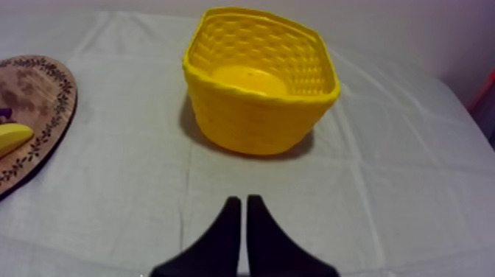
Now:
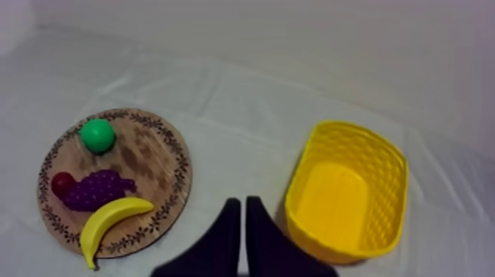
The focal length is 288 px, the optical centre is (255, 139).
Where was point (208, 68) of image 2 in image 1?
[94, 18]
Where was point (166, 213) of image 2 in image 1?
[48, 136]
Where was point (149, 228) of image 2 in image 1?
[28, 157]
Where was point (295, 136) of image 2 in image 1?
hidden
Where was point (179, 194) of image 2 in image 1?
[62, 114]
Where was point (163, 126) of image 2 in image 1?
[46, 62]
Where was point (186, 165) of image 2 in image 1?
[70, 87]
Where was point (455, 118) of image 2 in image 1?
[359, 24]
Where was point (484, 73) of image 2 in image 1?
out of view
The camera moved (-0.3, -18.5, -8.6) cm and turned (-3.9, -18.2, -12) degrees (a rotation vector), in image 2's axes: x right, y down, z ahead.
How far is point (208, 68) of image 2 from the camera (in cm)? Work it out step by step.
Same point in image 1: (94, 18)
Lens distortion: too large to triangulate
Depth by eye ≈ 65.4 cm
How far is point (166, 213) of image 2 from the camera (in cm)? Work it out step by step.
Same point in image 1: (48, 136)
Lens distortion: too large to triangulate
Depth by eye ≈ 43.0 cm
